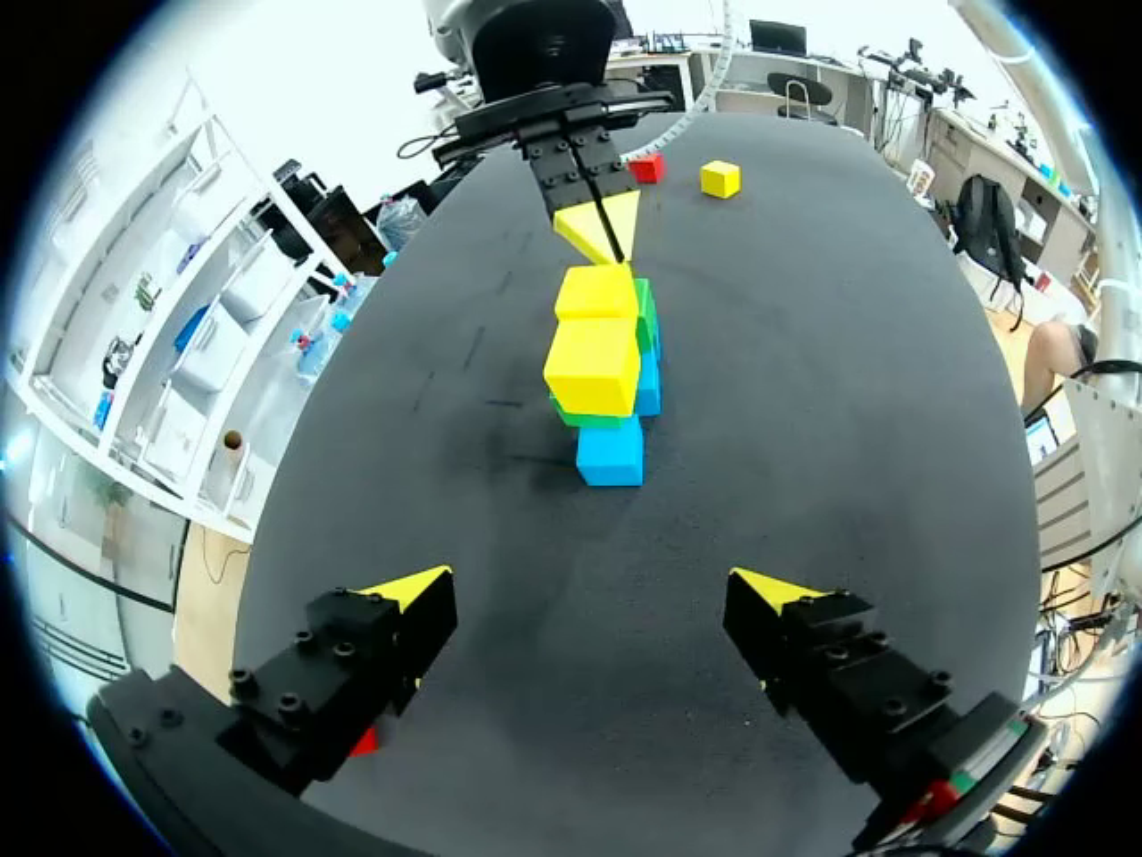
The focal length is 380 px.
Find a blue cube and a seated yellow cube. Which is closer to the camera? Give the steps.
Blue cube: pixel (609, 459), depth ≈ 18.4 cm
Seated yellow cube: pixel (596, 290), depth ≈ 15.6 cm
Depths: 15.6 < 18.4
Closer to the camera: seated yellow cube
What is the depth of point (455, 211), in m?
0.436
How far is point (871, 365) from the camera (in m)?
0.201
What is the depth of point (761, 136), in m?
0.386
